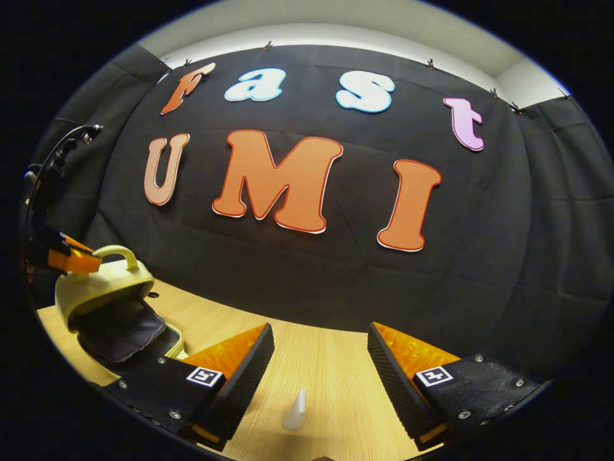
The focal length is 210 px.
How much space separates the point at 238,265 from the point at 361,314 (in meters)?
0.449

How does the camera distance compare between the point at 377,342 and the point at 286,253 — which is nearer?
the point at 377,342

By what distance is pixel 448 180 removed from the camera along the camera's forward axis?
53.3 centimetres

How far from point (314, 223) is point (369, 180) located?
0.700 feet

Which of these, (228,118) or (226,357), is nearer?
(226,357)

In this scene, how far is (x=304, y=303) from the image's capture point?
2.091ft

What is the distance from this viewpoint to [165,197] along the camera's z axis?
0.625 m

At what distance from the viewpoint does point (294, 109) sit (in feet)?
1.833

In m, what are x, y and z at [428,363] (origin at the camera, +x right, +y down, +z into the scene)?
(0.062, 0.078, 0.071)

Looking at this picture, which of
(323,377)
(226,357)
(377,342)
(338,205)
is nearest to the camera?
(226,357)

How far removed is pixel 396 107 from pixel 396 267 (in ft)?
1.972

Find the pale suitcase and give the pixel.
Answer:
(98, 288)

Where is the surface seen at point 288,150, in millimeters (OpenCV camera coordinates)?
(-56, -269, 570)

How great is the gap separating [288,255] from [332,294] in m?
0.199

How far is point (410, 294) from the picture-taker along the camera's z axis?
59.0cm

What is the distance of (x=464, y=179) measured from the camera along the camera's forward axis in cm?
52.4

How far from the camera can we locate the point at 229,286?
0.657 metres

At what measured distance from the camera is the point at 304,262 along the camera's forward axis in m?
0.612
